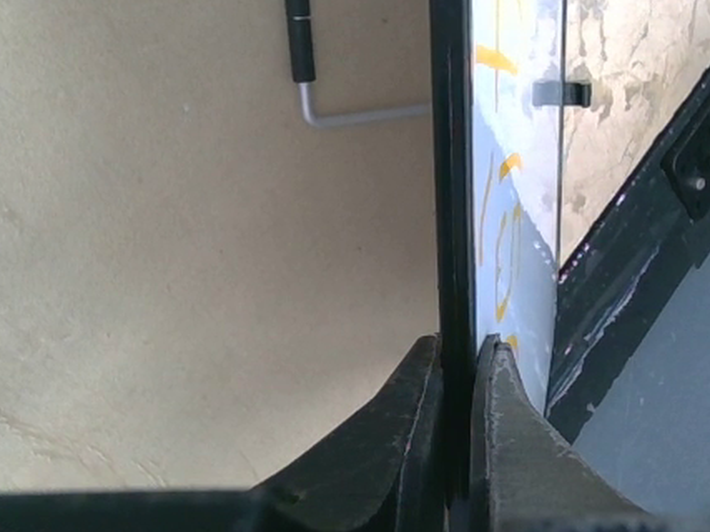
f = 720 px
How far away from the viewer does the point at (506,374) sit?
11.7 centimetres
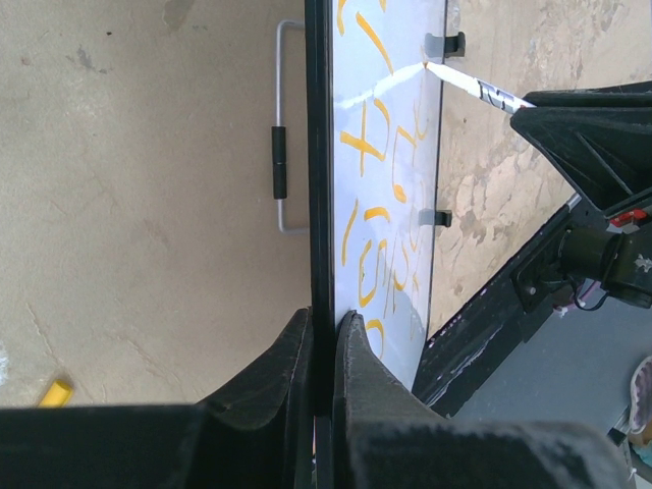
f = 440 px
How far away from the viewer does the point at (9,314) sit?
26.9 centimetres
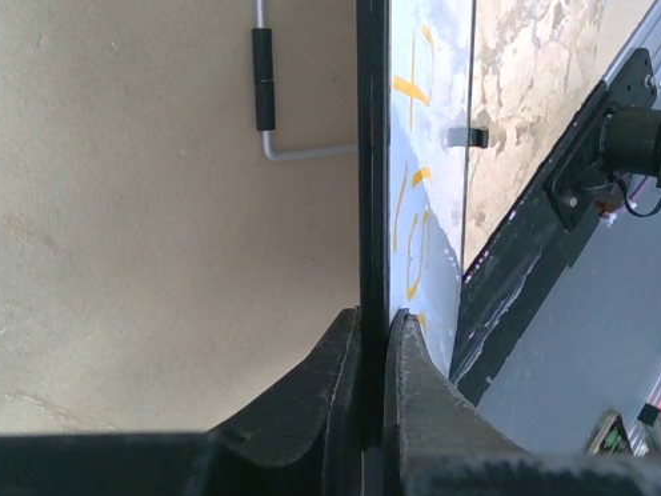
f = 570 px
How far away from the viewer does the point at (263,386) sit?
36.6 centimetres
